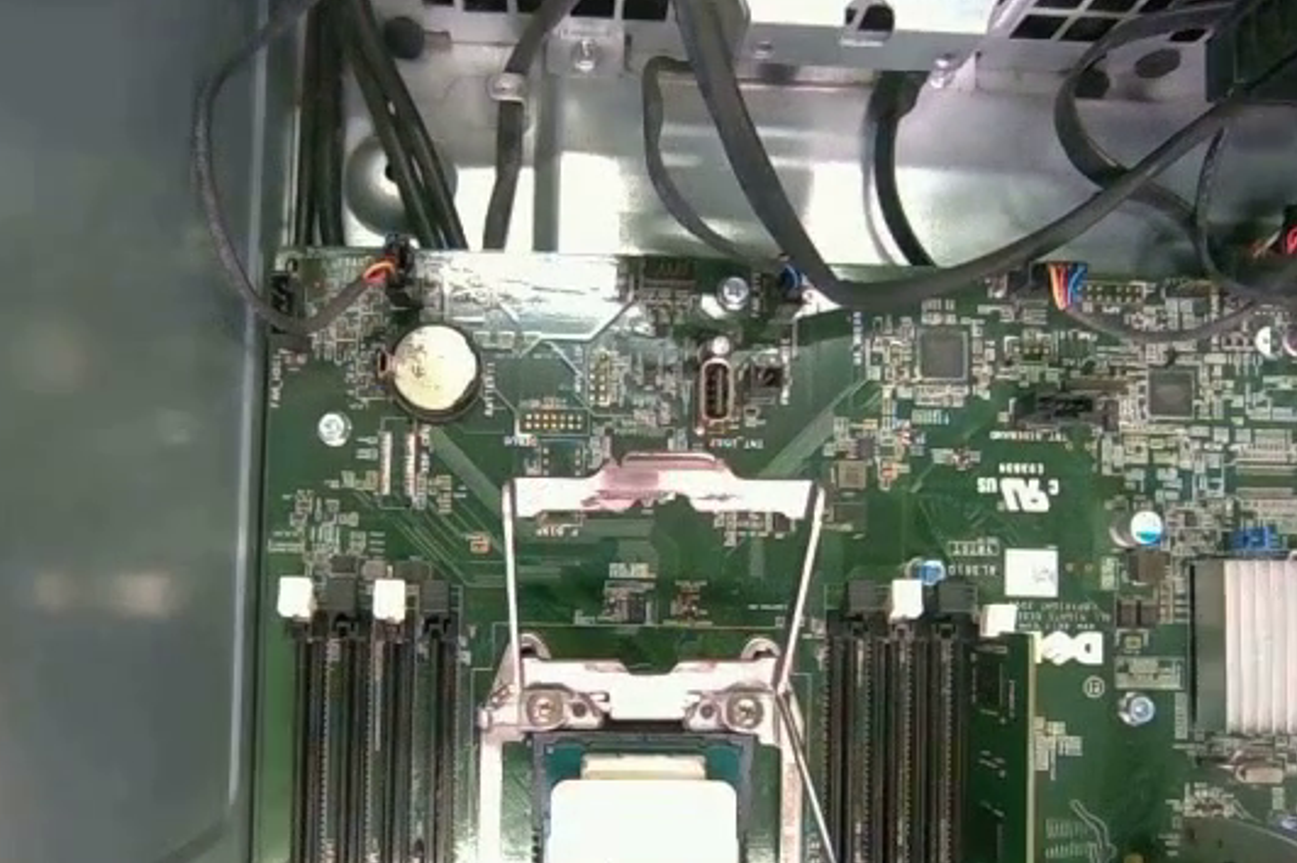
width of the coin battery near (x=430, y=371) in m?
0.023 m
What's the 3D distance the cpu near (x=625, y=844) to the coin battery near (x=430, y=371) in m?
0.119 m
